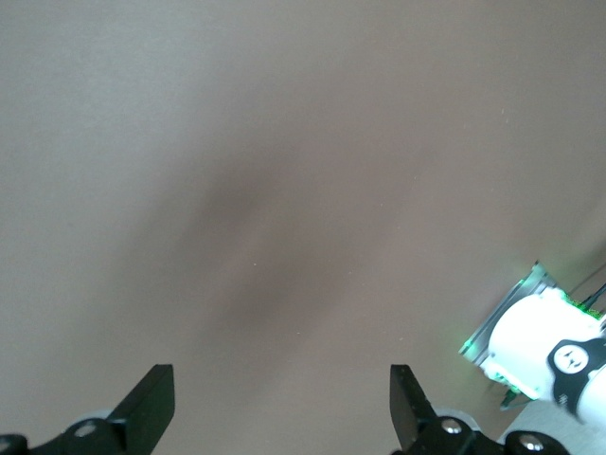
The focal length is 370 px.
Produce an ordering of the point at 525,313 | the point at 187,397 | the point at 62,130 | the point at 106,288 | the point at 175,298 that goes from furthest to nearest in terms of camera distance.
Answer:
the point at 525,313 → the point at 187,397 → the point at 175,298 → the point at 106,288 → the point at 62,130

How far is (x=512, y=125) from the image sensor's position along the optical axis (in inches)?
19.24

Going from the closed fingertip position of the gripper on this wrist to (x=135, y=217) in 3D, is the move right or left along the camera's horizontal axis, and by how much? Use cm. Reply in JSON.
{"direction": "left", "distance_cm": 16.0}

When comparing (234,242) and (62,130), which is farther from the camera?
(234,242)

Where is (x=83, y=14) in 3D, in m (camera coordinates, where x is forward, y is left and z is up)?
(0.303, 0.185, 0.181)

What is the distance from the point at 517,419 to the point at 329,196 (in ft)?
2.110

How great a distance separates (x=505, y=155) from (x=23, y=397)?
0.647 m

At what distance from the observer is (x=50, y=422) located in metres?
0.404

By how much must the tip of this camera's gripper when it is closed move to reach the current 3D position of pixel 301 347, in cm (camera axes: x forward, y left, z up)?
(32.3, -0.5, -9.1)

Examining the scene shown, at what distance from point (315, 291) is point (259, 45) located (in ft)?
0.938

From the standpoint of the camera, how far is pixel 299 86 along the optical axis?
0.380 metres

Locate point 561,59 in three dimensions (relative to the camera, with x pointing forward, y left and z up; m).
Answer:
(0.482, -0.339, 0.228)

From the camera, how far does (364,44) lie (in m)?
0.388

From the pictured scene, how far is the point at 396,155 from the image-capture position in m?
0.444

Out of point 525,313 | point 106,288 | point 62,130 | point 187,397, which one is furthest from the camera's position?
point 525,313

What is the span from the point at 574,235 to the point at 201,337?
607mm

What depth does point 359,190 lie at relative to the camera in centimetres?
44.2

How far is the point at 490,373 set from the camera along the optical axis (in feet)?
1.999

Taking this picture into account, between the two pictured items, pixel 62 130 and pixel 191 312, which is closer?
pixel 62 130

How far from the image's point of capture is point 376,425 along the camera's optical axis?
0.586m

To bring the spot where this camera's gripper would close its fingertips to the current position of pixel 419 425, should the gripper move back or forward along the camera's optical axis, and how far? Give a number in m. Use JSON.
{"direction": "back", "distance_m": 0.052}

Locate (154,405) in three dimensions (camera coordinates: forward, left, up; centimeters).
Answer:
(13.2, 5.5, -6.3)

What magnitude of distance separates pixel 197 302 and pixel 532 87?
1.662 ft

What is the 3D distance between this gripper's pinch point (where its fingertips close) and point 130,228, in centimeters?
27.1

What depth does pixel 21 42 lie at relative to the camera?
296 mm

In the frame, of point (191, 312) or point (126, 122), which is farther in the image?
point (191, 312)

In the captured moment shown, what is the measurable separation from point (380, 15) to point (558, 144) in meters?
0.337
